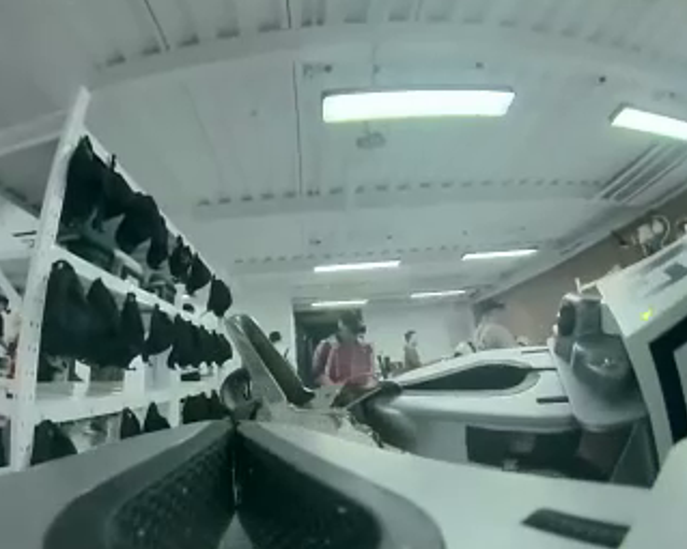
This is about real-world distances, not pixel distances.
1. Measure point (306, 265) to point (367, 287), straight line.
112.1 cm
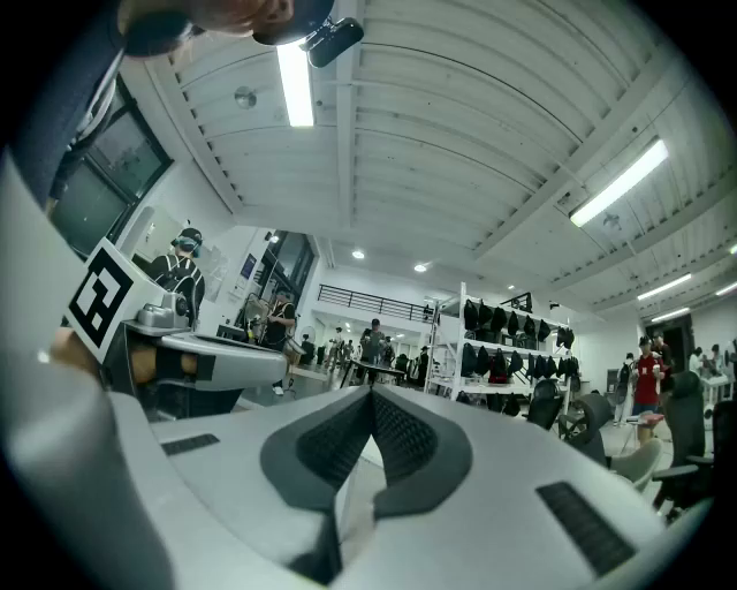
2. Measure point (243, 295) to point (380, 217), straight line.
299.9 cm
